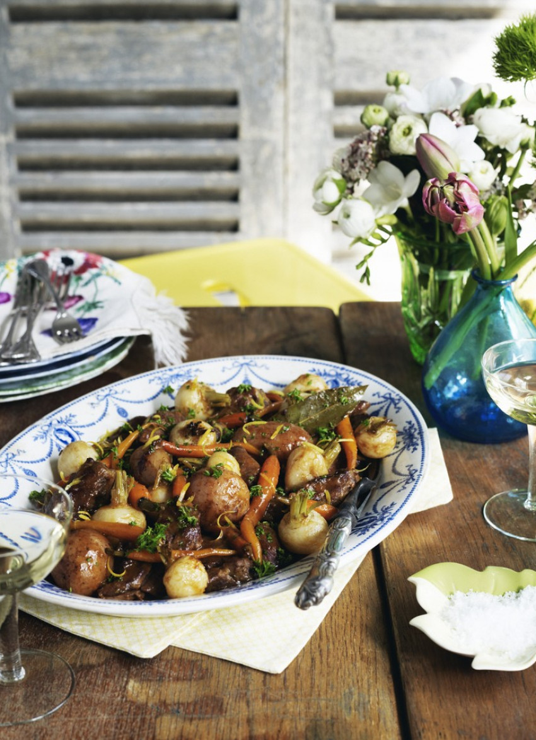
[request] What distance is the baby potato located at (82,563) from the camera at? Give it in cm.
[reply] 105.7
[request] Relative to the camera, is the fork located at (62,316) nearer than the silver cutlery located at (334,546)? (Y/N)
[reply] N.
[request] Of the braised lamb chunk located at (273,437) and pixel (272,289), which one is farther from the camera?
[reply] pixel (272,289)
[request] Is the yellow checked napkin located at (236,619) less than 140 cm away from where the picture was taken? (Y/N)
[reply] Y.
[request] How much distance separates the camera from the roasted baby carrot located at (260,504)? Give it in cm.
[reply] 115.0
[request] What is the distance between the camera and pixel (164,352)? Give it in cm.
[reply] 156.6
